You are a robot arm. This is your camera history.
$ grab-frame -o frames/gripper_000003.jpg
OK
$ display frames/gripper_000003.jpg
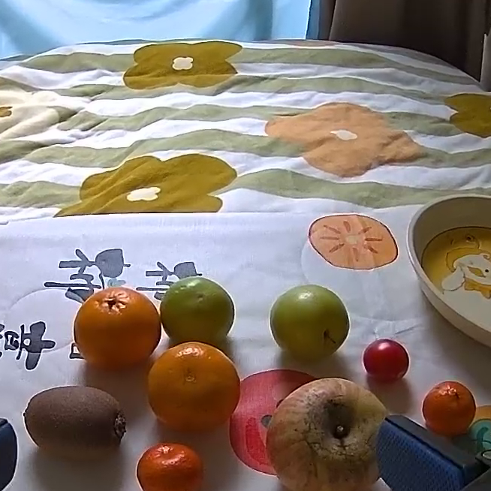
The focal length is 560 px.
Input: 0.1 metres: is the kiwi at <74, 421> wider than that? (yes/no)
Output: no
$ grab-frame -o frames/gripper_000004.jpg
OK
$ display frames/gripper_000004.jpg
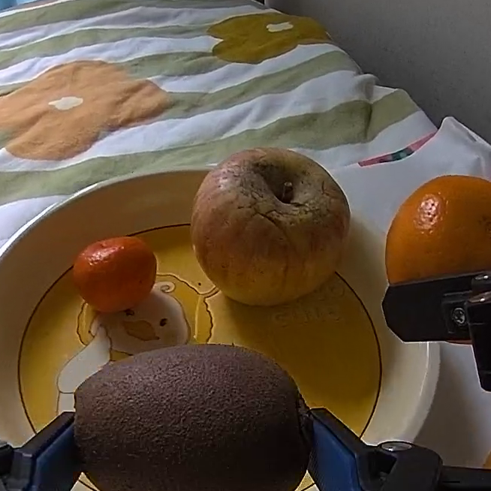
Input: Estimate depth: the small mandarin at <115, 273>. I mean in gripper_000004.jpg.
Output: 0.24 metres
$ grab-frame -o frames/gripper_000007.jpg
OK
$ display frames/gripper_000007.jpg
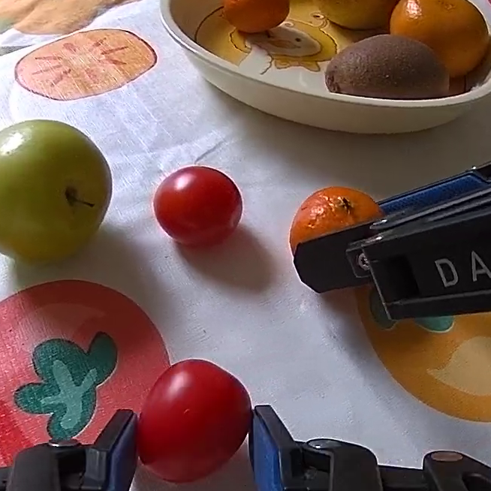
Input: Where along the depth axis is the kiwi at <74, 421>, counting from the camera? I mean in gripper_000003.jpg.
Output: 0.32 metres
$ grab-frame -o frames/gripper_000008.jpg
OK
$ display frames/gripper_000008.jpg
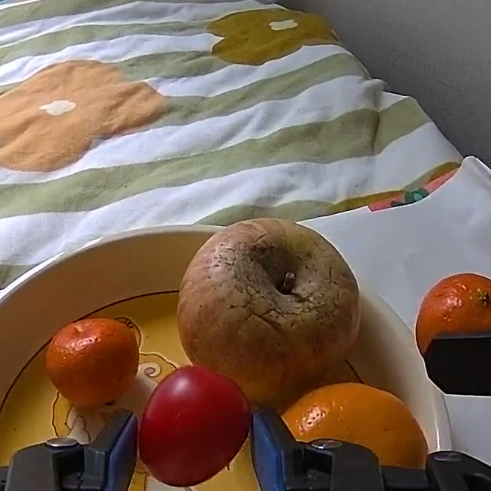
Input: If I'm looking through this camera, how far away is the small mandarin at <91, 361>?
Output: 0.21 metres
